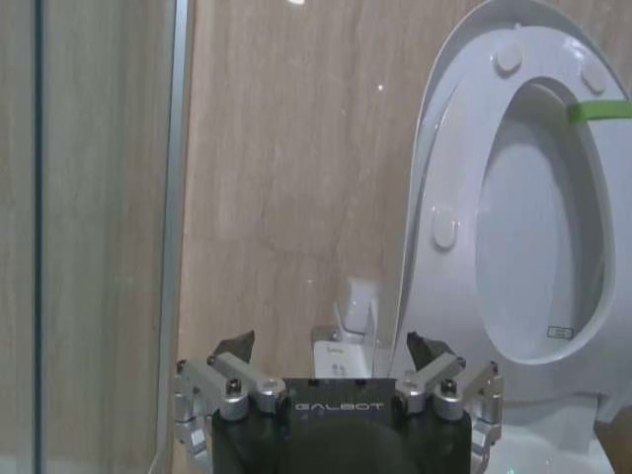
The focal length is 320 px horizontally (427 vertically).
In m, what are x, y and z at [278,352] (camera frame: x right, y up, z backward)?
(-0.096, -0.200, -0.771)

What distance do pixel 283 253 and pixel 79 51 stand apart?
47.2cm

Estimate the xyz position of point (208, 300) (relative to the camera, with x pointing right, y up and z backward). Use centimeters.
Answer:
(-25.7, -10.4, -74.7)

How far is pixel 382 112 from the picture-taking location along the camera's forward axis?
0.73 meters

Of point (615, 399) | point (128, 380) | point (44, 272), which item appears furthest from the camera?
point (128, 380)

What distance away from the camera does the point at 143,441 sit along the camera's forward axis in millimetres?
681

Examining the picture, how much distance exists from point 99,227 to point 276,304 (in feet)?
1.30

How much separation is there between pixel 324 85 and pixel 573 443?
67.8 cm

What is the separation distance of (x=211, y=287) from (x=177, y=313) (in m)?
0.09

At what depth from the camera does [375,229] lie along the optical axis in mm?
773

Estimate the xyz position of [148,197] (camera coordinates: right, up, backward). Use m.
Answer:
(-0.325, 0.062, -0.608)

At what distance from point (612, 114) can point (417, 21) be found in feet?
1.28

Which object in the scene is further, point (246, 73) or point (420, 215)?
point (246, 73)

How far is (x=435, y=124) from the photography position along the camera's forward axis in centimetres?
46.6

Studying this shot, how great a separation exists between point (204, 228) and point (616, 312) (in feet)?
2.49

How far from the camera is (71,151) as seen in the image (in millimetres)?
371

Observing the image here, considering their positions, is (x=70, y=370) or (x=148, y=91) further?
(x=148, y=91)

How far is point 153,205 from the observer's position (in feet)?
2.07

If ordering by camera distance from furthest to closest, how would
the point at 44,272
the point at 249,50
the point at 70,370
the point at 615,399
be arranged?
the point at 249,50, the point at 615,399, the point at 70,370, the point at 44,272

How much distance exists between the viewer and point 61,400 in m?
0.40

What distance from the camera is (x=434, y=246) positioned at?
17.18 inches

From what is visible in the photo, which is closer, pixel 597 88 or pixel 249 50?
pixel 597 88

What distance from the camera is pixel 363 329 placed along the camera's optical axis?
0.61 meters
